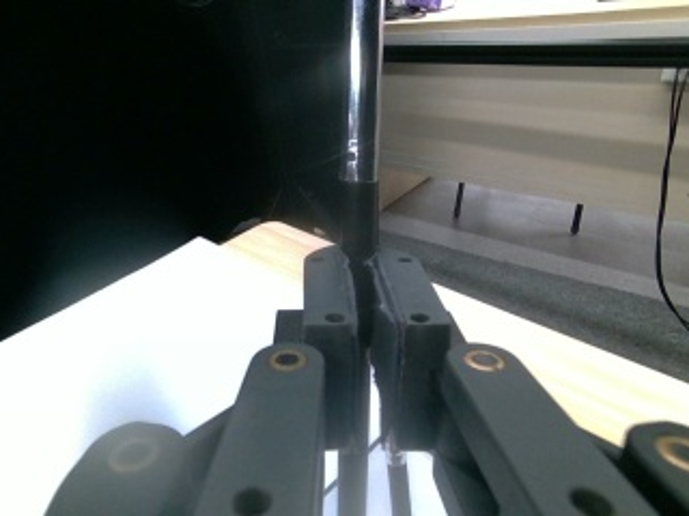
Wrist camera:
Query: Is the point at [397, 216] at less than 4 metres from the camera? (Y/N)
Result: Y
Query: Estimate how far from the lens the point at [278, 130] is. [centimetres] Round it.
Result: Close to 110 centimetres.
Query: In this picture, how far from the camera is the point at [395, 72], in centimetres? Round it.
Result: Somewhere near 149 centimetres.
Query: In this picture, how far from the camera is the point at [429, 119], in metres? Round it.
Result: I'd say 1.50 metres.
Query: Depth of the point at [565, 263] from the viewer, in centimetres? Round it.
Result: 151 centimetres or so.
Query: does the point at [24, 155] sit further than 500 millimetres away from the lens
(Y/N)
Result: Y
